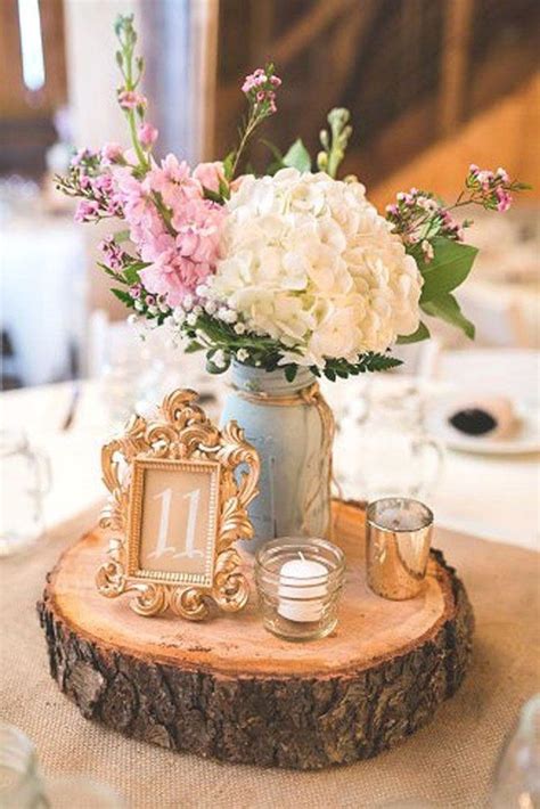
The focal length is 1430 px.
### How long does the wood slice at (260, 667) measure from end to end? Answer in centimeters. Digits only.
28.5

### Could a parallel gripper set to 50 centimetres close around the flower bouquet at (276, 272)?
Yes

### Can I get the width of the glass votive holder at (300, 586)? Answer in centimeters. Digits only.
6.0

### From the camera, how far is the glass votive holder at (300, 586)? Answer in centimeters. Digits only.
98.3

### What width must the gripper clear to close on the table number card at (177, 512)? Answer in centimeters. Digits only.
10.1

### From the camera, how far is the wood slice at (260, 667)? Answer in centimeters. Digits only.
96.9

